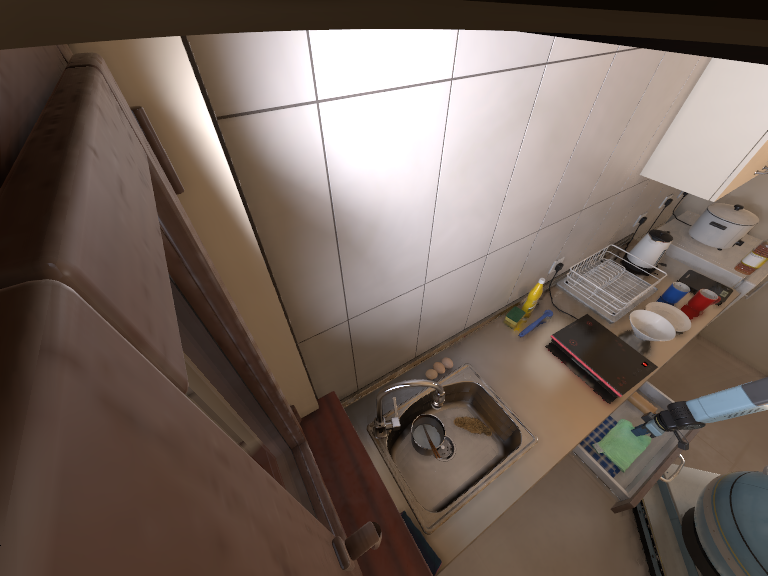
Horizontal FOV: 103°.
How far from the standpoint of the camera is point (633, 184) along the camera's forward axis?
1530 millimetres

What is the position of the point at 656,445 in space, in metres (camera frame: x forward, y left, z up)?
(1.296, -1.164, -0.672)

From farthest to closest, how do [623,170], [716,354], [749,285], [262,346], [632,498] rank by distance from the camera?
[716,354], [749,285], [623,170], [632,498], [262,346]

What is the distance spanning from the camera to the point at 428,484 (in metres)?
1.24

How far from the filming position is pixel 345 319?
0.94 m

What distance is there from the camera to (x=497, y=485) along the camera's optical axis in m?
1.08

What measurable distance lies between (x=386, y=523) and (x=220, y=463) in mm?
765

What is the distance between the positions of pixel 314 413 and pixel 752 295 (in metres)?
3.09

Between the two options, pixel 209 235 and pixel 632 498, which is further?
pixel 632 498

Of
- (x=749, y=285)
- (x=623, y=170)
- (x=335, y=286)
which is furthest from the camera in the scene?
(x=749, y=285)

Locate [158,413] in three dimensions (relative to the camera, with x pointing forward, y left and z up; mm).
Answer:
(74, 55, -31)

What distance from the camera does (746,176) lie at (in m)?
1.34

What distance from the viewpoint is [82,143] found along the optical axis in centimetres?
10.9

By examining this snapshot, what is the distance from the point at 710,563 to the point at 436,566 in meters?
1.36

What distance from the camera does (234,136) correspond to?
0.48 meters

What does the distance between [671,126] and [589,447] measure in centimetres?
143.4

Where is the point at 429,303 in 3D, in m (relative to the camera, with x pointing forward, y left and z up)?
(1.160, -0.174, -0.059)

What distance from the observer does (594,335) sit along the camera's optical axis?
4.805 ft

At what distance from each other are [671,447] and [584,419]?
0.36 m

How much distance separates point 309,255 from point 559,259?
142.6cm

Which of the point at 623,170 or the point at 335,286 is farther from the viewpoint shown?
the point at 623,170

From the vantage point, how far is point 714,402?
1019mm

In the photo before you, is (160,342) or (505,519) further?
(505,519)
